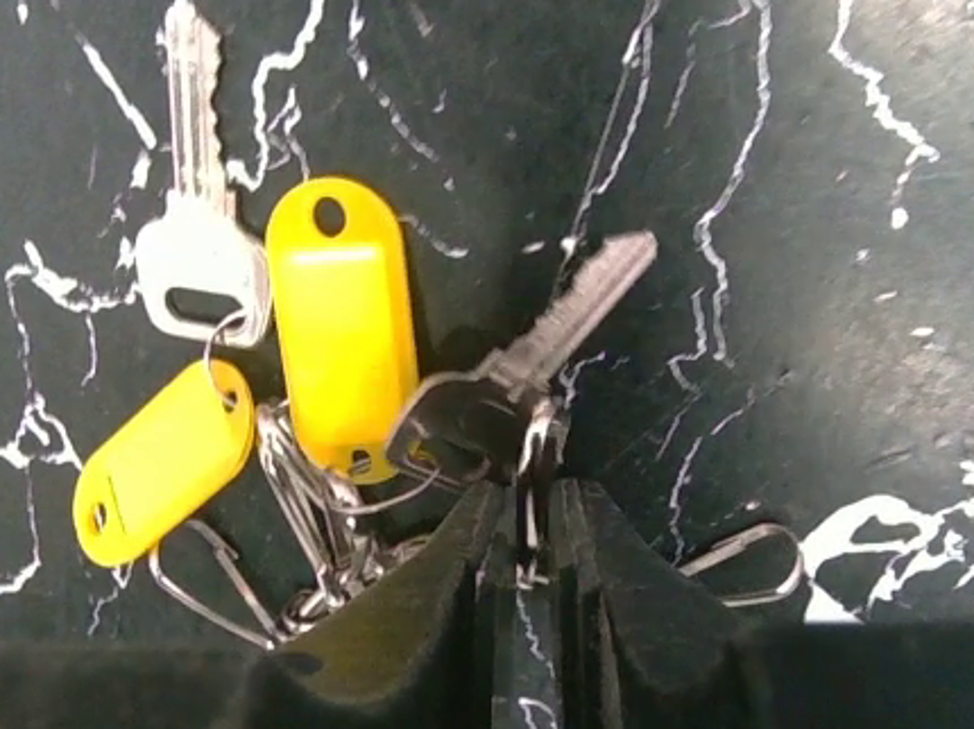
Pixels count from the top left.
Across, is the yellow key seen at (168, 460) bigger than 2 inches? no
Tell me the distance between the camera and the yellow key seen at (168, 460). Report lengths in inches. 6.1 inches
